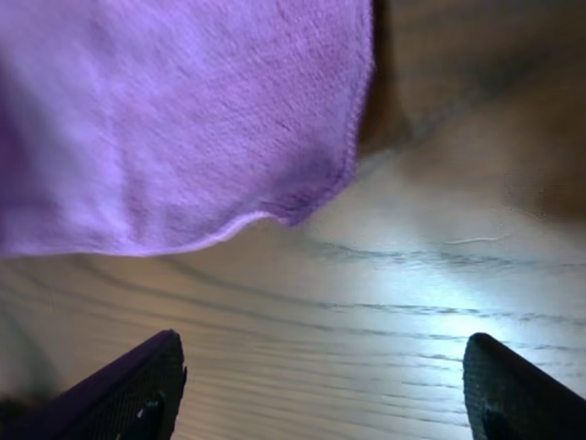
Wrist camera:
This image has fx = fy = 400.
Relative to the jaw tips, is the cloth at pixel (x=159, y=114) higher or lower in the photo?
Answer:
higher
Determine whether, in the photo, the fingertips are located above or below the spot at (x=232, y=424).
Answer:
above
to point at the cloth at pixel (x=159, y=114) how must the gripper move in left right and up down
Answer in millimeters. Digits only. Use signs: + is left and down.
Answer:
(+77, -38)
